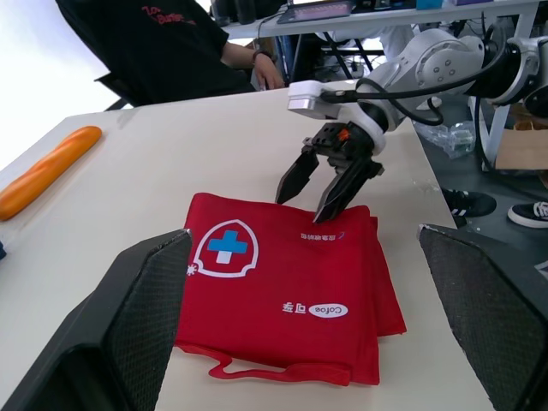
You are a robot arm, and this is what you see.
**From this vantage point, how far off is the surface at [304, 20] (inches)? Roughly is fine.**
49 inches

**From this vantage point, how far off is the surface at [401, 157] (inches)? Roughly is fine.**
18 inches

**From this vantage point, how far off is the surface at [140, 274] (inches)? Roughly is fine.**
3 inches

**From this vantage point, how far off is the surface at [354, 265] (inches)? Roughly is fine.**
11 inches

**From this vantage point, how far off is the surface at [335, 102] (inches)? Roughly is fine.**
12 inches

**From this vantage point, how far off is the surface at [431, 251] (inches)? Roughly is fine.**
4 inches

